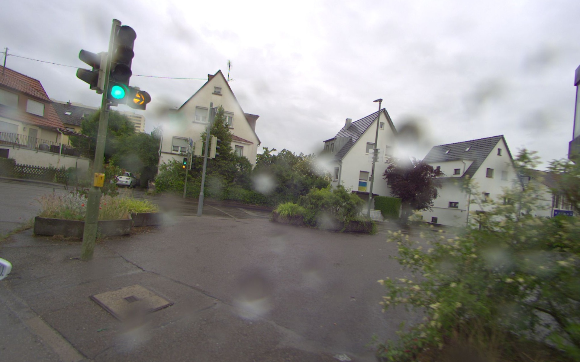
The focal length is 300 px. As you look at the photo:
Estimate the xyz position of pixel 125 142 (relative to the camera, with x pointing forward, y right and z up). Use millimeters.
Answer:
(29833, -16571, 4530)

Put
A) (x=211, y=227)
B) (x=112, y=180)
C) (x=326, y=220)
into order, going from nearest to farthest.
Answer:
(x=112, y=180) < (x=211, y=227) < (x=326, y=220)

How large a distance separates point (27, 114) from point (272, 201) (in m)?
23.1

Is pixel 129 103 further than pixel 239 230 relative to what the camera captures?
No

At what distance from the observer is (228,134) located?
2670 cm

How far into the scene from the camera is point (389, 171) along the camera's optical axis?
2921cm

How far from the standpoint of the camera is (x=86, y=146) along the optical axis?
1377 inches

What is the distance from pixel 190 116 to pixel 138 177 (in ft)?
43.0

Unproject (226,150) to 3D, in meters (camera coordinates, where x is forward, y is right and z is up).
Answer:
(24.01, -5.22, 3.01)

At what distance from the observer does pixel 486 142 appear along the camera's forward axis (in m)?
36.7

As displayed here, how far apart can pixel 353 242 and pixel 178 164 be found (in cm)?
1868

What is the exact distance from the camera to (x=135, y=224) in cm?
702

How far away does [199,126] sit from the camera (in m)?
26.1

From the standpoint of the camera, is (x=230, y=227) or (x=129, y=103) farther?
(x=230, y=227)

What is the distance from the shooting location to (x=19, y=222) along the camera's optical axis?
7334 millimetres

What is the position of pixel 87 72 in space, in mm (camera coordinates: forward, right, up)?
(4246, -2907, 1596)

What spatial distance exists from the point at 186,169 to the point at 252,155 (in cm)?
640

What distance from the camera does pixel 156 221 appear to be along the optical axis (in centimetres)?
751

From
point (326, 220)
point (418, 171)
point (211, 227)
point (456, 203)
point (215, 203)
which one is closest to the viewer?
point (211, 227)

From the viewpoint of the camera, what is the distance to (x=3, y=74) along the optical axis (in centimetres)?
2635

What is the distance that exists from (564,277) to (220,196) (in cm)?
2279

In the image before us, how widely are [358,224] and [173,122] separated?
19.8 m

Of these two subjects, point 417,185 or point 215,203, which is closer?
point 215,203
